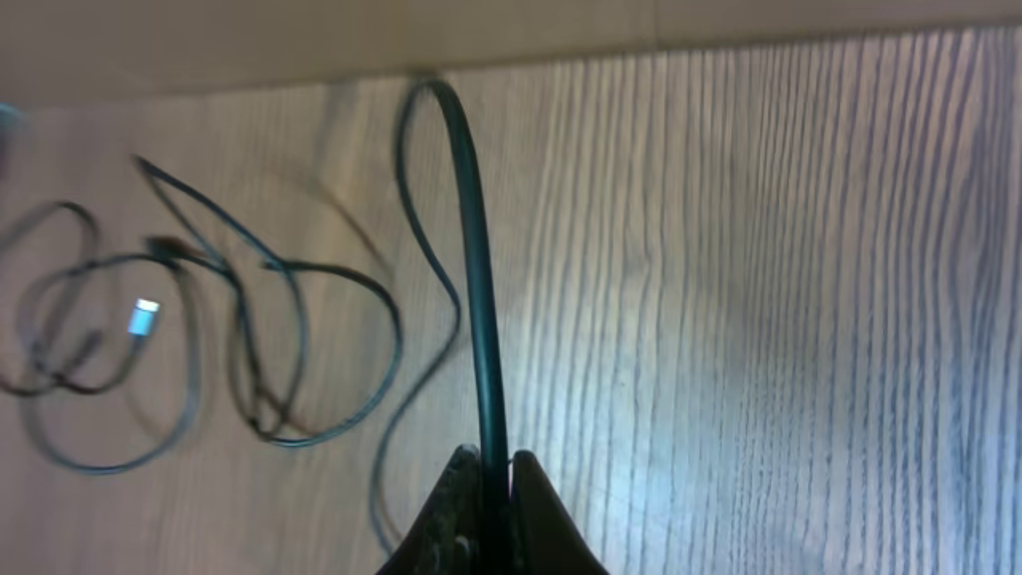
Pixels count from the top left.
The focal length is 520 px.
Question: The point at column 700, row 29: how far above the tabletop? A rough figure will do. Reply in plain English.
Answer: Relative to the tabletop, the height of the point at column 700, row 29 is 2 cm.

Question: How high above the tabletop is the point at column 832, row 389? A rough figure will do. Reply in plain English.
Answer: Measured up from the tabletop, the point at column 832, row 389 is at 0 cm.

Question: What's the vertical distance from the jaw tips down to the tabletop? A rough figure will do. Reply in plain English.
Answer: The tool tip's height over the tabletop is 20 cm.

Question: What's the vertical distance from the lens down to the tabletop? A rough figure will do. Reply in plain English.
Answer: The camera is 29 cm above the tabletop.

